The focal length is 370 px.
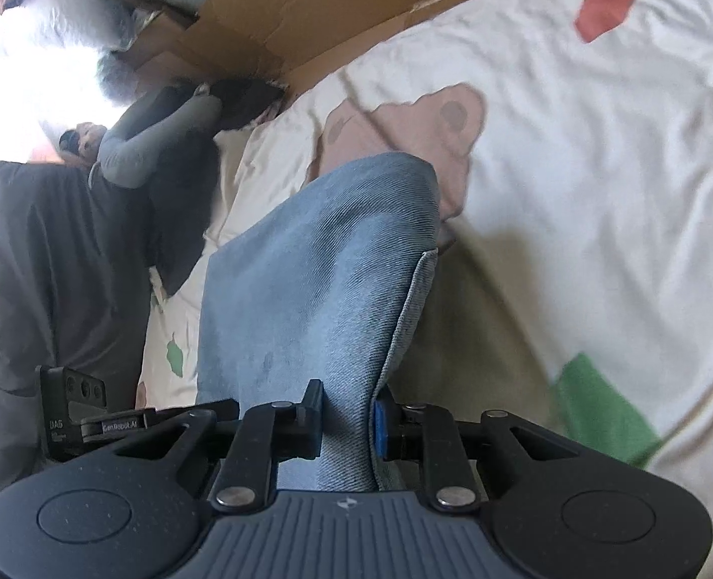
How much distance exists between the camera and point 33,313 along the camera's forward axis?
0.54 metres

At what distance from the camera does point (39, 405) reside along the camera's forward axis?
0.687 ft

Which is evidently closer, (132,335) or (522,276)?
(522,276)

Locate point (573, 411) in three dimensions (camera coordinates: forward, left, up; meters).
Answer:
(0.149, -0.103, -0.057)

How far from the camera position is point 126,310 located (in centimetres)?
64.5

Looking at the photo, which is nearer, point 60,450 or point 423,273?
point 423,273

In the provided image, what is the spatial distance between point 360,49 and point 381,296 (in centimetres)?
45.3

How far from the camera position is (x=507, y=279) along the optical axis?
199 mm

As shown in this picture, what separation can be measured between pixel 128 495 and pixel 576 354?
0.601ft

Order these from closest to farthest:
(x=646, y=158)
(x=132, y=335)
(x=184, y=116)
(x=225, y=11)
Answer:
(x=646, y=158) → (x=225, y=11) → (x=184, y=116) → (x=132, y=335)

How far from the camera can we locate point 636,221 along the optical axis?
0.15m

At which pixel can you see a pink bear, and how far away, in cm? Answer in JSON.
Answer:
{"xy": [434, 125], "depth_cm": 27.4}

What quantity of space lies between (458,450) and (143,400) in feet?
2.37

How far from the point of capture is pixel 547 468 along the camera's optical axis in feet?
0.20

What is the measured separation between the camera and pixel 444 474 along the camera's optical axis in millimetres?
61

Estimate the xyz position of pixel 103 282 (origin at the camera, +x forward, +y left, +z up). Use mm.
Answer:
(612, 494, 18)

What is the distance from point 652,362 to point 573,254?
0.234 feet

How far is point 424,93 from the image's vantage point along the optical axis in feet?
0.96
